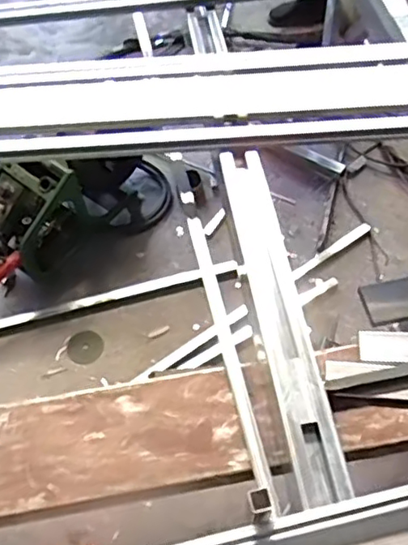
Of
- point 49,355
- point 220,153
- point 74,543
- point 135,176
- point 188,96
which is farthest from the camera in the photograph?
point 135,176

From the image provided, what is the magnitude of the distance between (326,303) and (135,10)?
0.876 metres

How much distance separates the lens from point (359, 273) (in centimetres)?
171.6

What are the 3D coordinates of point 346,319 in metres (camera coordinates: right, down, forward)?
(0.376, 0.125, 1.622)

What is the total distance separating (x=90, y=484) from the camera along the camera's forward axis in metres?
0.787

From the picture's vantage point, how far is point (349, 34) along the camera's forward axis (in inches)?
67.58

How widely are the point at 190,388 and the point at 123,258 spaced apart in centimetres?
98.2

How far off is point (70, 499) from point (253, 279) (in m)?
0.364

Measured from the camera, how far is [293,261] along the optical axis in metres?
1.728

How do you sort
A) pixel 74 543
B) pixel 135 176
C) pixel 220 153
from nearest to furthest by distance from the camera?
pixel 220 153
pixel 74 543
pixel 135 176

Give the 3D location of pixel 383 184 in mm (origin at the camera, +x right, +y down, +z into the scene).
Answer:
(549, -269, 1864)

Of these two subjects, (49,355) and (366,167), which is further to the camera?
(366,167)

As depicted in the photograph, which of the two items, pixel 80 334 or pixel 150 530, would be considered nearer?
pixel 150 530

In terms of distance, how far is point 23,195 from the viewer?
153.8cm

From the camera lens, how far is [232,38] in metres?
2.452

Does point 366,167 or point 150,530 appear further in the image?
point 366,167

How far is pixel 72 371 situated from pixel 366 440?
0.965 m

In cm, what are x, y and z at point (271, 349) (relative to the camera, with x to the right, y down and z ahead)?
(8.4, 9.5, 76.4)

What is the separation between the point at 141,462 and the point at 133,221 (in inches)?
42.53

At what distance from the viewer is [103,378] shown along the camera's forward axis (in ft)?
5.094

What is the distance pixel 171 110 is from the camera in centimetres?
125.4

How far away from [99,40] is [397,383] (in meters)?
1.953

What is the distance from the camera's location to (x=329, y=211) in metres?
1.797
